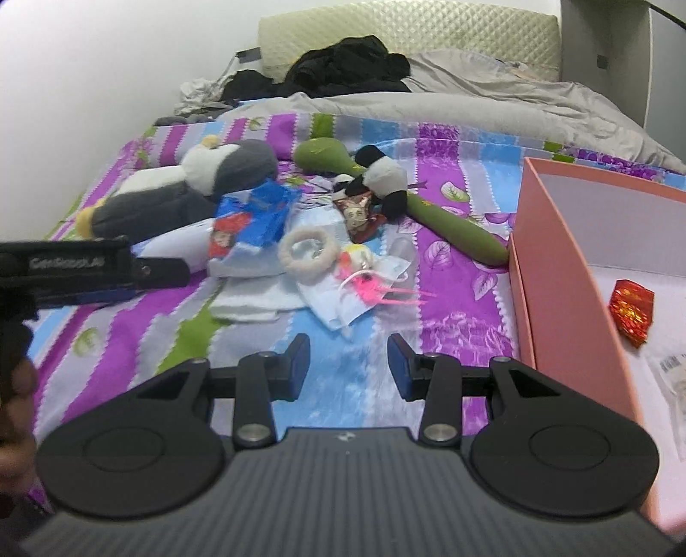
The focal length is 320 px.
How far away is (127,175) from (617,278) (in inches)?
42.31

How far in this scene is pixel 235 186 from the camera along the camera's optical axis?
0.411 m

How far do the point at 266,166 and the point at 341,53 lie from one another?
2.319ft

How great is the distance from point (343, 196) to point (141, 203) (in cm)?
27.3

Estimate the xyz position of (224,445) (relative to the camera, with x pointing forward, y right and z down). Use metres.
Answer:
(0.057, -0.026, 0.038)

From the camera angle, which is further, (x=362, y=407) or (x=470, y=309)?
(x=470, y=309)

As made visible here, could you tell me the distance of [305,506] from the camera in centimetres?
4.2

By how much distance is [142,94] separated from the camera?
4.057 ft

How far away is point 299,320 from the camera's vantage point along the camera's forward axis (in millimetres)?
283

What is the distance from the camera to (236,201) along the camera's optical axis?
0.387 meters

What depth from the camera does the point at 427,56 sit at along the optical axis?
903 millimetres

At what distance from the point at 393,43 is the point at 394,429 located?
1.972 m

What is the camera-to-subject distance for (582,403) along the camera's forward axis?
2.38 inches

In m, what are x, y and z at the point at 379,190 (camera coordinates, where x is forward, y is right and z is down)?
(0.383, 0.040, -0.095)

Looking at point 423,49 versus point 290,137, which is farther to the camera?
point 423,49

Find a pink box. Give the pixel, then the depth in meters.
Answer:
(566,274), 0.149 meters

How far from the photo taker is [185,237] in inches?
13.65

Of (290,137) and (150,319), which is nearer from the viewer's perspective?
(150,319)
